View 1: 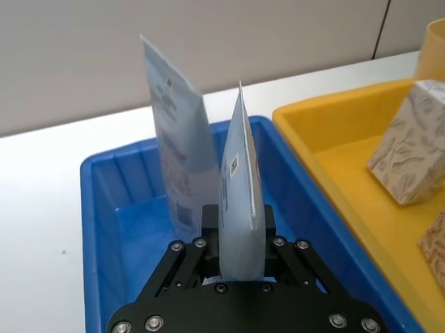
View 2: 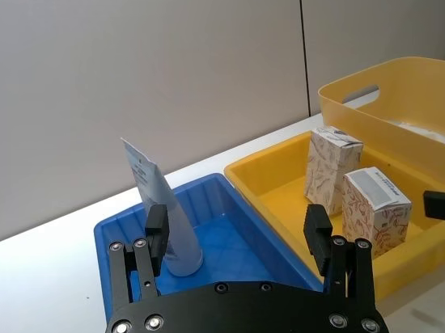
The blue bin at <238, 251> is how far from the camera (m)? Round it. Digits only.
0.38
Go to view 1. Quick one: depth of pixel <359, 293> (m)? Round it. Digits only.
0.20
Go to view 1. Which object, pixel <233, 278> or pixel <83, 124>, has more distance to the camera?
pixel <83, 124>
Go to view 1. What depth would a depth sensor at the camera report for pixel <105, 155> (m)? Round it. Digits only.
0.28
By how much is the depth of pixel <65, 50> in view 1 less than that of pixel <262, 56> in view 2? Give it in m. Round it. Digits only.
0.20
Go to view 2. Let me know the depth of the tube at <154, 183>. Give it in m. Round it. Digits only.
0.28
